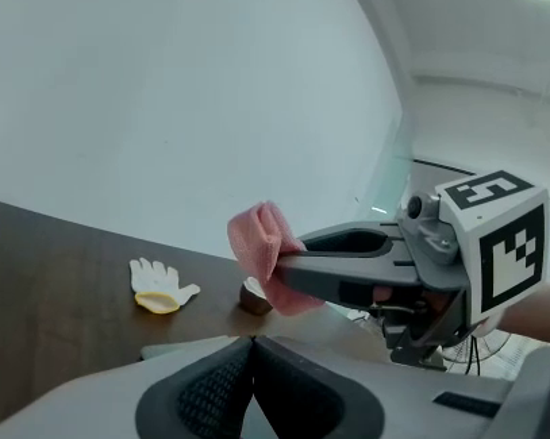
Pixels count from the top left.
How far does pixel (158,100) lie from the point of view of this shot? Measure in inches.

20.4

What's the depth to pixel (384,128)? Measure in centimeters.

166.2

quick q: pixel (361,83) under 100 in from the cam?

yes

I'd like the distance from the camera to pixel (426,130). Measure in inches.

88.7

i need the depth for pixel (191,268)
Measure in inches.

22.4

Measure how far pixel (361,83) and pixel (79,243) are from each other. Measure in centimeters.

170.0

